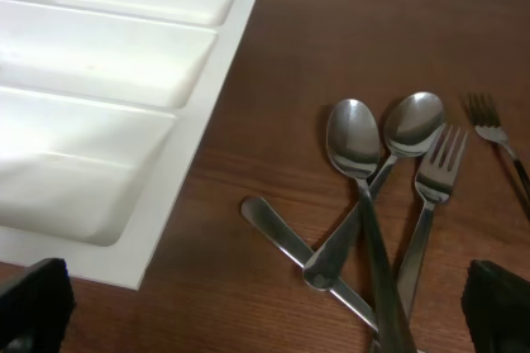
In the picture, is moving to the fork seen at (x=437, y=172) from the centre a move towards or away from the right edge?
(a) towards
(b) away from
(a) towards

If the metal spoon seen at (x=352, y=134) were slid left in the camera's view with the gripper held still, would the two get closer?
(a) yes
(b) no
(a) yes

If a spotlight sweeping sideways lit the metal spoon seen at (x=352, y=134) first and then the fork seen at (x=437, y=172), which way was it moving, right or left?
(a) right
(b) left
(a) right

